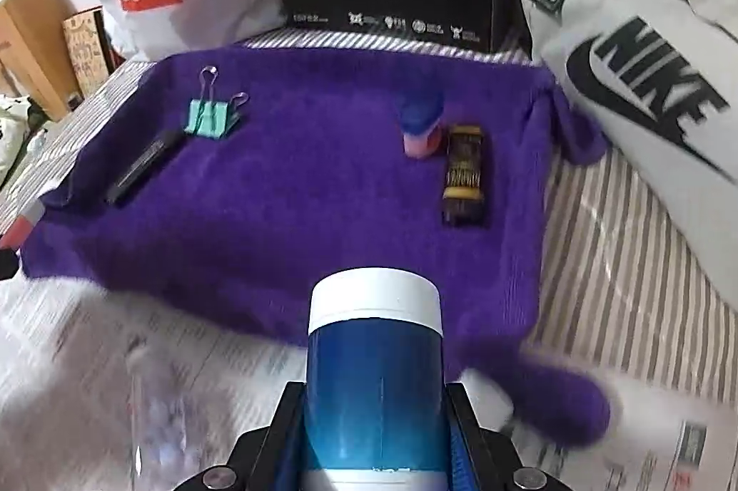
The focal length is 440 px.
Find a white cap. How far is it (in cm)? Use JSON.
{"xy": [375, 301], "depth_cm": 10.2}
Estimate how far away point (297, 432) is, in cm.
9.8
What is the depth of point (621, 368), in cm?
19.0
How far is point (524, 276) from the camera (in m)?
0.184
